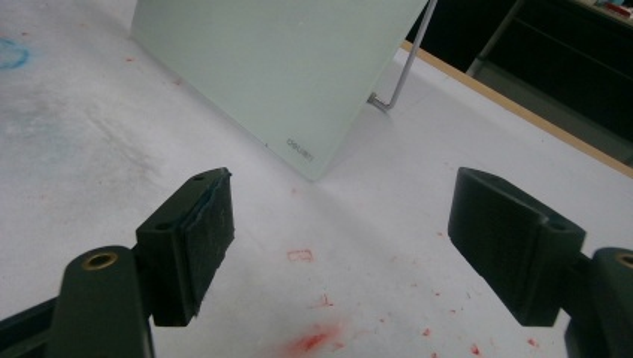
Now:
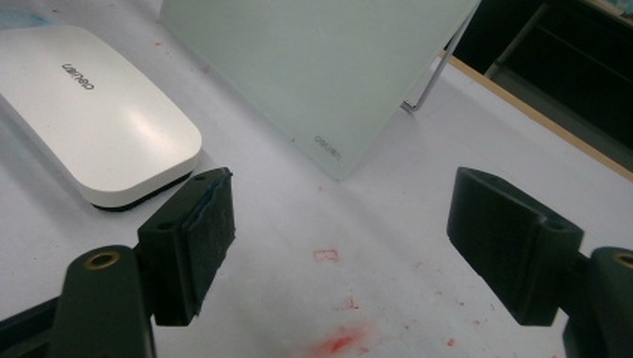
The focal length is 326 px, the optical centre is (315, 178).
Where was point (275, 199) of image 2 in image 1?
[248, 203]
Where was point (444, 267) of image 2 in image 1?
[419, 260]
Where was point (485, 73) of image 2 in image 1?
[469, 69]
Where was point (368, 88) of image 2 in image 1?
[333, 90]
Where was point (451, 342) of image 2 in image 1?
[427, 332]
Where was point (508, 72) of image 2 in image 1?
[491, 66]
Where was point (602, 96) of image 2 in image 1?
[584, 84]
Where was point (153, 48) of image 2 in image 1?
[124, 64]
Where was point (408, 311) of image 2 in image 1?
[383, 304]
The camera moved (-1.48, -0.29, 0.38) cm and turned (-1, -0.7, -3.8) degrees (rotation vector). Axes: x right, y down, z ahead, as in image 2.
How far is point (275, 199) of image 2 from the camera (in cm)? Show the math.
In image 1: (248, 203)
Lens distortion: small
Without the rotation = (248, 203) rotated by (1, 0.7, 3.8) degrees = (251, 193)
Shift in x = 251 - 275 = -24 px
Pixels from centre = 251 - 315 = -64 px
Depth = (focal length × move right - pixels from centre × move ahead) / shift = (326 × (-1.48) - (-64) × 0.38) / (-24) = (-482.48 - (-24.32)) / (-24) = -458.16 / (-24) = 19.1 cm
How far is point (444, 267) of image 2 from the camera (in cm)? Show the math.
In image 1: (419, 260)
Lens distortion: small
Without the rotation = (419, 260) rotated by (1, 0.7, 3.8) degrees = (417, 261)
Shift in x = 417 - 444 = -27 px
Pixels from centre = 417 - 315 = 102 px
Depth = (focal length × move right - pixels from centre × move ahead) / shift = (326 × (-1.48) - 102 × 0.38) / (-27) = (-482.48 - 38.76) / (-27) = -521.24 / (-27) = 19.3 cm
